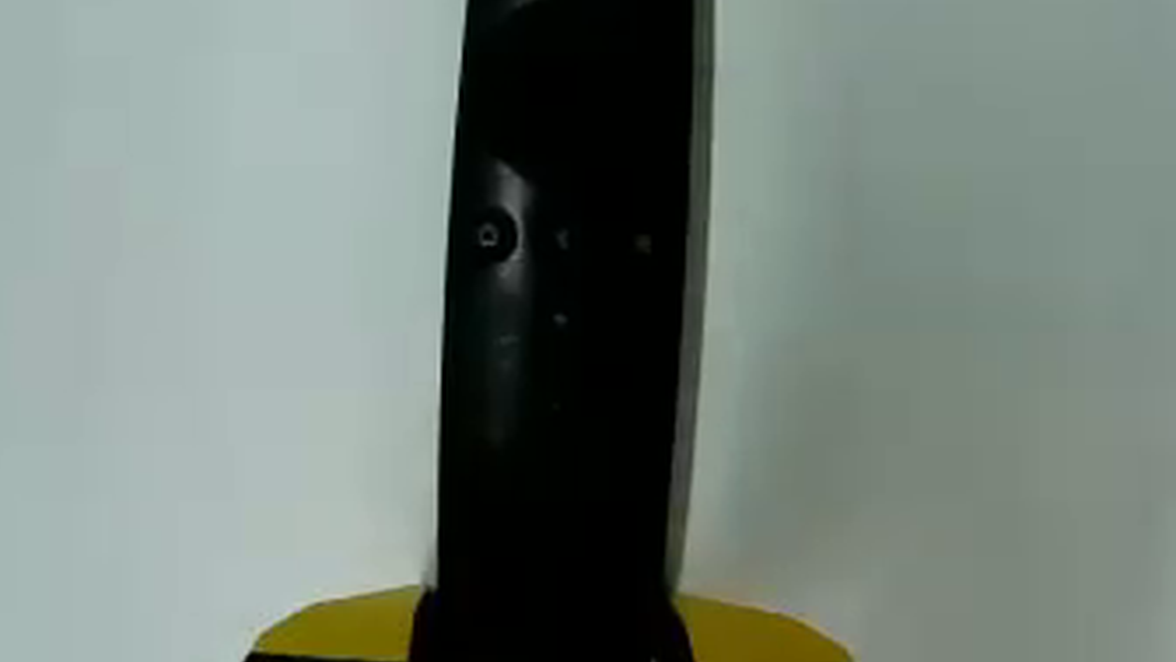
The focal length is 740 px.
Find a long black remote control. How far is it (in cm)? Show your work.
Location: (568, 215)
Endpoints: (450, 282), (680, 294)
Apparent size = √((680 − 450)² + (294 − 282)²) = 230 px
Actual size ≈ 3.5 cm
Depth = focal length × actual size ÷ apparent size = 740 × 3.5 ÷ 230 = 11.3 cm
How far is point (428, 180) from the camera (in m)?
0.126
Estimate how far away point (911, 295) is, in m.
0.122
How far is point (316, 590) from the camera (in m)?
0.123
